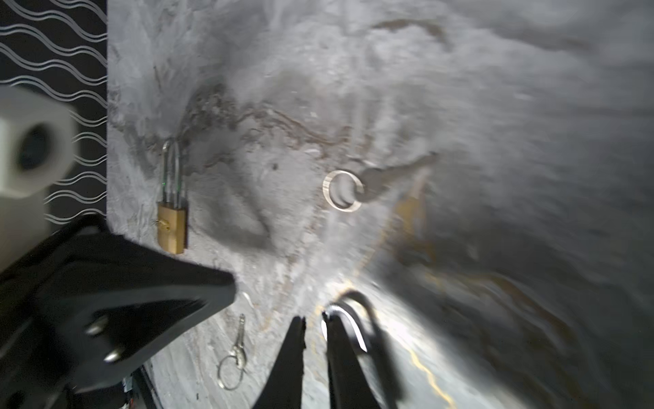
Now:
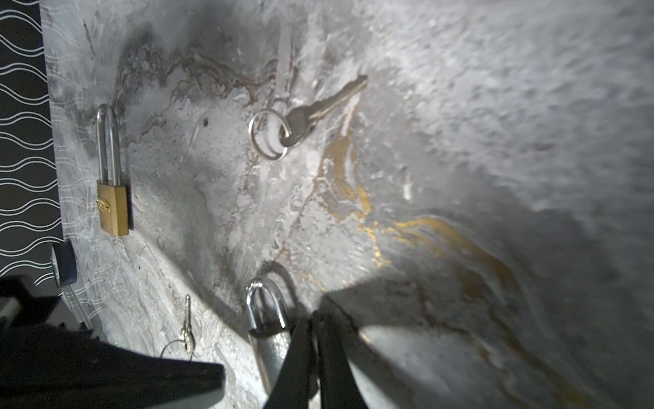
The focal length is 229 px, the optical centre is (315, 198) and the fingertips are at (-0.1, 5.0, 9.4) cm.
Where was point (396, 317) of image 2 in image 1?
[461, 357]
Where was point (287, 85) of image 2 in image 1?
[360, 149]
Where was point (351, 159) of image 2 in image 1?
[420, 218]
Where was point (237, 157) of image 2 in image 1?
[306, 200]
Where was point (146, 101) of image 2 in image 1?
[213, 139]
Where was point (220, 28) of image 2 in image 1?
[295, 93]
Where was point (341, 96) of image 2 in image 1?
[414, 167]
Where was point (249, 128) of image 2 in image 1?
[321, 179]
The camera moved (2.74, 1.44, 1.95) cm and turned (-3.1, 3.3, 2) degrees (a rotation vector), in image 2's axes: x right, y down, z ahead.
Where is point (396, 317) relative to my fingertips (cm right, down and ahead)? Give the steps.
Match in image 1: (461, 357)
Lens distortion: small
Corrected for the turn = (461, 357) rotated by (3.1, -3.3, -2) degrees = (443, 330)
Parallax in x = 443 - 396 = 47 px
Pixels from centre = 443 - 315 = 128 px
Depth = (focal length * move right - pixels from centre * move ahead) / parallax = (229 * 2.74 - 128 * 1.95) / 47 = (627.46 - 249.6) / 47 = 377.86 / 47 = 8.0 cm
Right of the camera: about 2.9 cm
Down from the camera: about 3.9 cm
From the fingertips = (right, down, depth) - fingertips = (2.9, 3.9, 8.0) - (-0.1, 5.0, 9.4) = (3.0, -1.1, -1.4) cm
Between the fingers? maybe
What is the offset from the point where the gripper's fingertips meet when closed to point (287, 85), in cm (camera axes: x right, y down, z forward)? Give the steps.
Match in image 1: (360, 149)
Lens distortion: small
Corrected for the turn = (360, 149) rotated by (3.1, -3.3, -2) degrees = (345, 135)
Parallax in x = 345 - 287 = 58 px
Pixels from centre = 345 - 315 = 30 px
Depth = (focal length * move right - pixels from centre * move ahead) / parallax = (229 * 2.74 - 30 * 1.95) / 58 = (627.46 - 58.5) / 58 = 568.96 / 58 = 9.8 cm
Right of the camera: about -1.2 cm
Down from the camera: about -4.5 cm
From the fingertips = (right, down, depth) - fingertips = (-1.2, -4.5, 9.8) - (-0.1, 5.0, 9.4) = (-1.1, -9.5, 0.4) cm
Between the fingers? no
